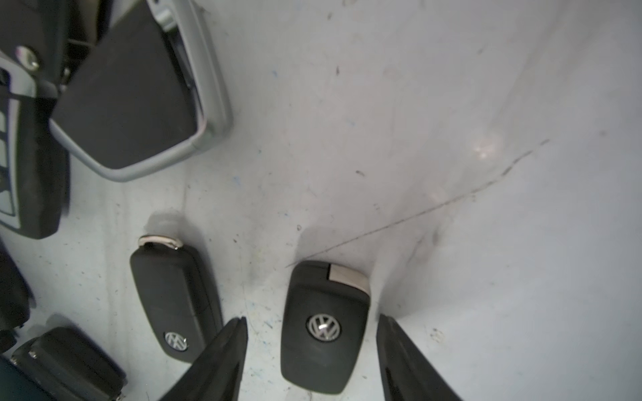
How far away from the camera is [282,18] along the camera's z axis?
6.8cm

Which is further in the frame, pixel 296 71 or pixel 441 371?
pixel 441 371

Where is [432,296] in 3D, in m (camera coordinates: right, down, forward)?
(0.049, 0.036, 0.091)

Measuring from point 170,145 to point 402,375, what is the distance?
107 mm

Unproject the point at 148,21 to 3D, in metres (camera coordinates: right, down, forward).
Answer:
(-0.046, -0.048, 0.064)

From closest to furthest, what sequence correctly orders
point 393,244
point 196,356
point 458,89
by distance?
point 458,89 < point 393,244 < point 196,356

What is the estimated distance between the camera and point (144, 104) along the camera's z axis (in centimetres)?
7.3

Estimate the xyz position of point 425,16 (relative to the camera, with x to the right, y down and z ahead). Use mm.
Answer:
(31, -47, 61)

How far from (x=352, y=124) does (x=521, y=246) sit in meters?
0.069

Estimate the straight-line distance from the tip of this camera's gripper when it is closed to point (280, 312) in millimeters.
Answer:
24

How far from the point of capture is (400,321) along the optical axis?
99mm

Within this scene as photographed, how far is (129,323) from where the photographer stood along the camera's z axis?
0.147 m

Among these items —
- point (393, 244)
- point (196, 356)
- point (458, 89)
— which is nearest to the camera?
point (458, 89)

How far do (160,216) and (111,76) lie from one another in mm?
58

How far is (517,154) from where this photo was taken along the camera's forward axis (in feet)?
0.221

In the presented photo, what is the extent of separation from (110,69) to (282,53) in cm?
5.5

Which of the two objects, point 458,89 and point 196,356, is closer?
point 458,89

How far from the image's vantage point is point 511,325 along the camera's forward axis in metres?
0.087

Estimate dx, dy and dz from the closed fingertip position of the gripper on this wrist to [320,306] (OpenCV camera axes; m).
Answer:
(0.002, -0.013, -0.009)

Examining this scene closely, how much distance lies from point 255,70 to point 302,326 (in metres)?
0.091

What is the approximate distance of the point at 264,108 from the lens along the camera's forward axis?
0.079 meters

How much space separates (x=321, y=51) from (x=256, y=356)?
5.69 inches

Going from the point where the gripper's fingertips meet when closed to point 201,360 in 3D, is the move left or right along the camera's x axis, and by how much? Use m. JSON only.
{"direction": "left", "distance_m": 0.035}

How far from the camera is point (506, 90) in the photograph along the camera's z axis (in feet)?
0.205

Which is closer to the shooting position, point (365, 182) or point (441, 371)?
point (365, 182)

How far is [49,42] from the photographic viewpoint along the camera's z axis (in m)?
0.071

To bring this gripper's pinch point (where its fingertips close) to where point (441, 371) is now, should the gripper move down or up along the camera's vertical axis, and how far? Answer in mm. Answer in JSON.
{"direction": "down", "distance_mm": 23}
